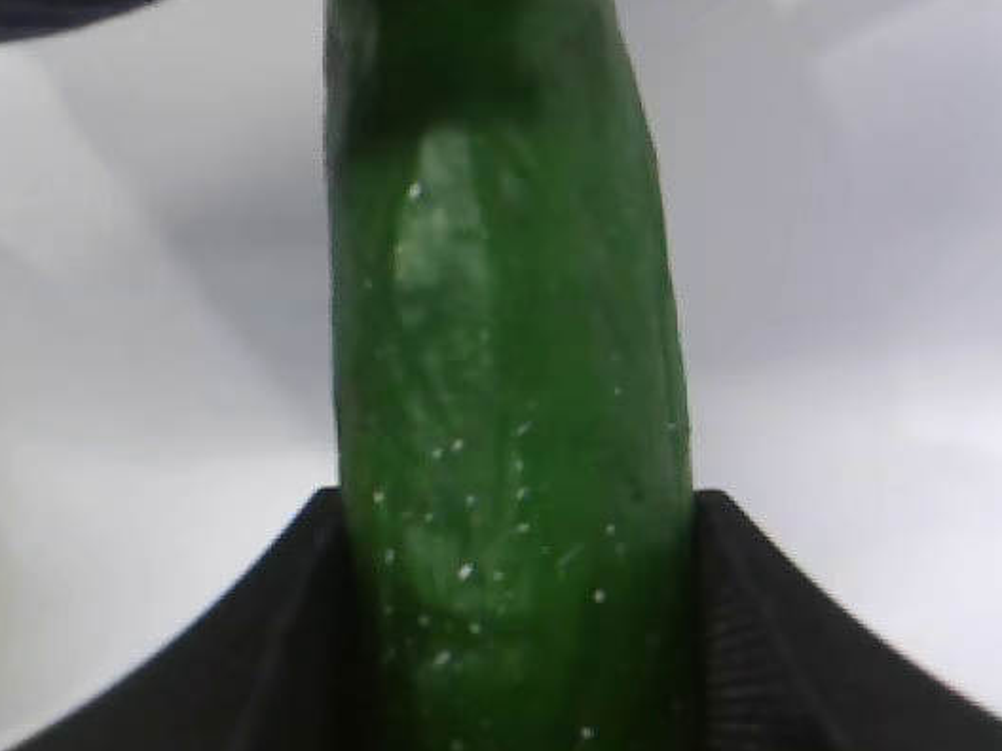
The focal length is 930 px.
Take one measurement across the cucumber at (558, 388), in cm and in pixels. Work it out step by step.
Physical size ≈ 4.3 cm
Opposite edges: (337, 395), (684, 385)
Apparent size = √((684 - 337)² + (395 - 385)²) = 347 px
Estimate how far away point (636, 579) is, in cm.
10.3
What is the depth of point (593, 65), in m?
0.11
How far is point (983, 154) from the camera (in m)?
0.19
